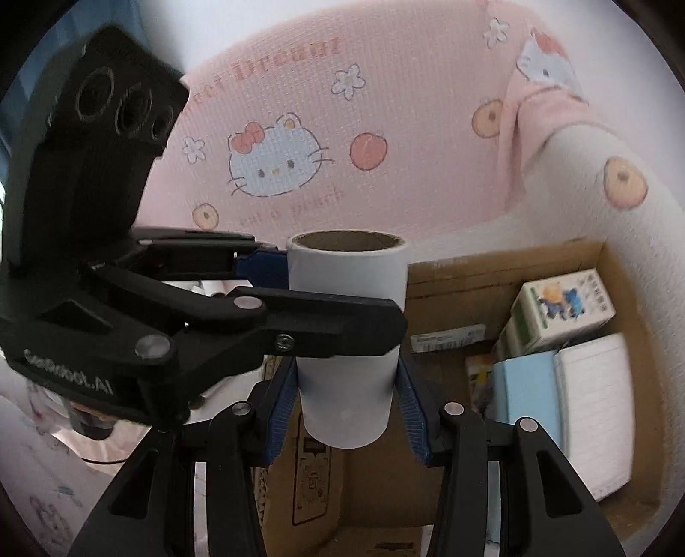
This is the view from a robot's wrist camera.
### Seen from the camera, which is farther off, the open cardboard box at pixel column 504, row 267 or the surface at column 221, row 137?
I think the surface at column 221, row 137.

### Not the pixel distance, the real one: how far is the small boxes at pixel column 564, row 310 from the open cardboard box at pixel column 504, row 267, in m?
Just about 0.062 meters.

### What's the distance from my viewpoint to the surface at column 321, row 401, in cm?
Around 10.3 centimeters.

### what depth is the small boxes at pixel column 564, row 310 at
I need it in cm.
About 14.7 centimeters from the camera.

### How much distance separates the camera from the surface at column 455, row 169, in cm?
Approximately 38.5 centimeters.

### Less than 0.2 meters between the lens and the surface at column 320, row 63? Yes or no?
No.

